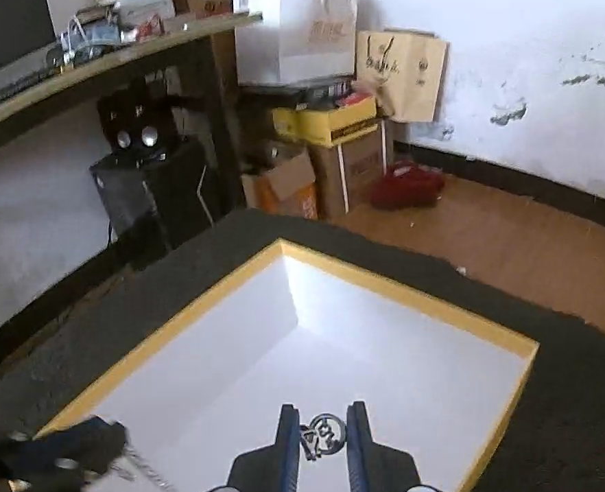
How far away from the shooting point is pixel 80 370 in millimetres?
436

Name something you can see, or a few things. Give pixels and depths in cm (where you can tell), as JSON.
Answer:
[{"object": "small silver ring charm", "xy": [325, 433]}, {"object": "chain", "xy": [158, 479]}, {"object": "desk", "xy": [47, 93], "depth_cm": 60.9}]

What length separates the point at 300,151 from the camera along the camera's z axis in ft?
4.34

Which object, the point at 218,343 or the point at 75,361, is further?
the point at 75,361

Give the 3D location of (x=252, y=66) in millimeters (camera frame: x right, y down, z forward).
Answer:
(-164, -588, 1280)

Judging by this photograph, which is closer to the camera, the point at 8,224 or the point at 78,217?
the point at 8,224

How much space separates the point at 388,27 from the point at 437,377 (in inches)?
61.38

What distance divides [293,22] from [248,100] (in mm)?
290

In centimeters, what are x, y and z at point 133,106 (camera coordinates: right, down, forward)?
(-44.7, -38.4, 101.7)

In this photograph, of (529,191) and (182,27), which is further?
(529,191)

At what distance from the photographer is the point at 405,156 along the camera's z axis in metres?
1.75

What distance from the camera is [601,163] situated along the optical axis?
117.6 cm

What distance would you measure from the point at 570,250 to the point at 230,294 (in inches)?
48.86

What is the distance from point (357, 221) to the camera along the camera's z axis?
1460 millimetres

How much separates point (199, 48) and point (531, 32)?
1064 millimetres

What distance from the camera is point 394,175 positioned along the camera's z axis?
151.7 cm

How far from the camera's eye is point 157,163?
3.450 ft

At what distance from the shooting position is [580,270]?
109.8 cm
